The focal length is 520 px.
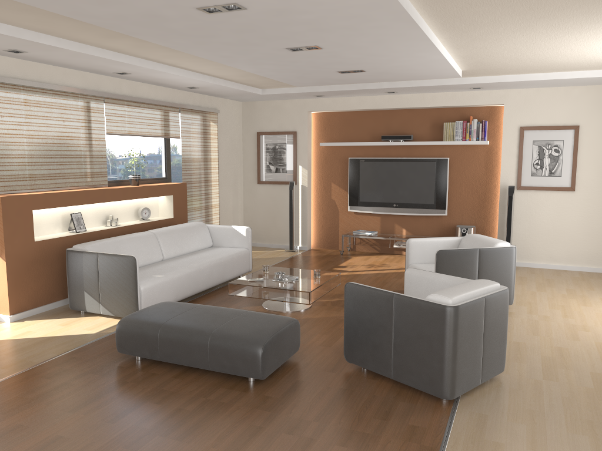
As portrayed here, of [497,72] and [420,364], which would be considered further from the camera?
[497,72]

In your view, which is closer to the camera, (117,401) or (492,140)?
(117,401)

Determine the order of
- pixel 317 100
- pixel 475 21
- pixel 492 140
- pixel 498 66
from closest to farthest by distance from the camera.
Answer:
pixel 475 21
pixel 498 66
pixel 492 140
pixel 317 100

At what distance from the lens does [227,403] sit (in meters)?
3.34

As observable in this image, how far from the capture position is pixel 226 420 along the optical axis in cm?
313

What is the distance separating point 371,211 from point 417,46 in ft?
13.9

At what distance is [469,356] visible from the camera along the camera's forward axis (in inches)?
132

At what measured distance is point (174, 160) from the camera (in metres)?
7.75

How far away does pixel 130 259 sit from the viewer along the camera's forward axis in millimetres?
4841

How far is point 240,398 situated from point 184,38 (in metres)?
2.79

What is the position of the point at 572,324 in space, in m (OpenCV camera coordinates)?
(2.56, 0.93, 4.92)

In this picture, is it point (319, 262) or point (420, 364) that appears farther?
point (319, 262)

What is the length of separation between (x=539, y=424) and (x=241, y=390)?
73.4 inches

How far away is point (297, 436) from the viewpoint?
2947 millimetres

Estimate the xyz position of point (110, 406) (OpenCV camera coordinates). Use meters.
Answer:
(-1.20, 1.15, 3.30)

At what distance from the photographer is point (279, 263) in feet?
25.4

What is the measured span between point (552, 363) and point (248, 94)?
225 inches

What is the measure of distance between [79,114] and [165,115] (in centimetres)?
150

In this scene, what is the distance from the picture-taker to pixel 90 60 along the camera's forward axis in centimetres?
511

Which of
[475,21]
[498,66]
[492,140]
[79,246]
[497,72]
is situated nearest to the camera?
[475,21]

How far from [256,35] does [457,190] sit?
4878mm

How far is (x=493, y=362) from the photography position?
3.58m

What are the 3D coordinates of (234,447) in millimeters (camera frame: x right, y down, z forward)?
(-360, 1209, 2839)
